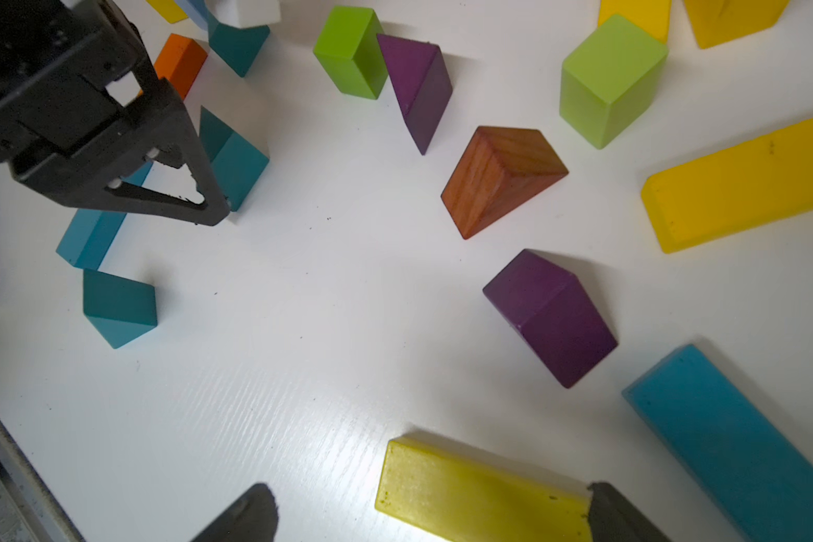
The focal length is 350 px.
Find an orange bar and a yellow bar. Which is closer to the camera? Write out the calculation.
Orange bar: at (183, 57), depth: about 26.6 cm
Yellow bar: at (700, 189), depth: about 13.9 cm
Depths: 13.9 < 26.6
Answer: yellow bar
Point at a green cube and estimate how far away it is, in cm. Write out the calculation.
Location: (613, 68)
Edges: (577, 47), (644, 110)
Size in the image = sqrt((644 - 577)^2 + (110 - 47)^2) = 92 px
Actual size: about 4.1 cm
Distance = focal length * actual size / size in the image = 350 * 4.1 / 92 = 15.6 cm
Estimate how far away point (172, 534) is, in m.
0.197
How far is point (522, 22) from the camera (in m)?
0.199
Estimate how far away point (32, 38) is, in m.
0.129
